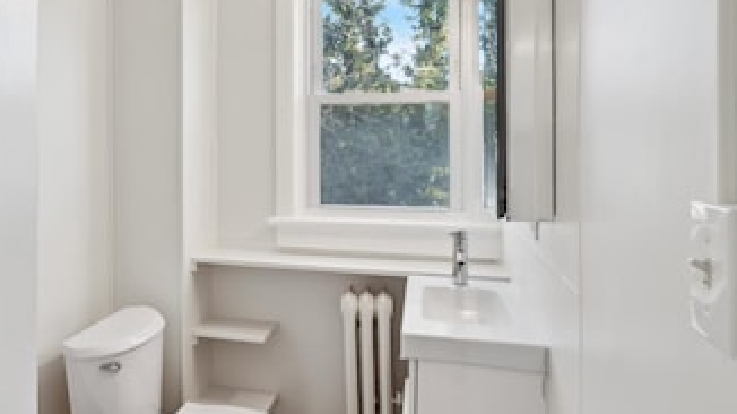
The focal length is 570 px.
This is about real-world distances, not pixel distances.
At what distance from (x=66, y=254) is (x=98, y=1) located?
106 cm

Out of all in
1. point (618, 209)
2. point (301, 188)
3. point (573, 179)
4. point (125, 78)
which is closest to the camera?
point (618, 209)

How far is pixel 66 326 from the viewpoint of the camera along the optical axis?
205cm

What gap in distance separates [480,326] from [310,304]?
1.08 m

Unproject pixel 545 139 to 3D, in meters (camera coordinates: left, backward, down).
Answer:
(-0.41, -1.45, -0.17)

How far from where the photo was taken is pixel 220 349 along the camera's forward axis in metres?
2.67

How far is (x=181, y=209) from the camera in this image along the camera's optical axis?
2.33 metres

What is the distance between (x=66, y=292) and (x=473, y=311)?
1492mm

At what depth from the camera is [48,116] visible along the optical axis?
1872mm

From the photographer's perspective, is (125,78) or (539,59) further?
(125,78)

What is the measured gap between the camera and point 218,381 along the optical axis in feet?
8.78

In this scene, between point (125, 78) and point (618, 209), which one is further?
point (125, 78)

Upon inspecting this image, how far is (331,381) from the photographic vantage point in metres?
2.64

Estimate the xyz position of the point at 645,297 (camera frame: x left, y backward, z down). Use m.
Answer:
(-0.36, -0.87, 0.11)

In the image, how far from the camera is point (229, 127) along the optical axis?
2635mm

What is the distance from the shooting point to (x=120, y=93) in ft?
7.55

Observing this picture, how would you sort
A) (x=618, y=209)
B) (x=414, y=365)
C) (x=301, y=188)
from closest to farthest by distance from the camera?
(x=618, y=209)
(x=414, y=365)
(x=301, y=188)

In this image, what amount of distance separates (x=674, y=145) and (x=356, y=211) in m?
2.04

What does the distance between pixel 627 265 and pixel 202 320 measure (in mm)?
2063

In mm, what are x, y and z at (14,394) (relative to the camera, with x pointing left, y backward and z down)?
(433, -654, 230)

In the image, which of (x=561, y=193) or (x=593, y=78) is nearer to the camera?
(x=593, y=78)

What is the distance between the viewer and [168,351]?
2356 mm

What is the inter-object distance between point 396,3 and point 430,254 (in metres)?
1.16
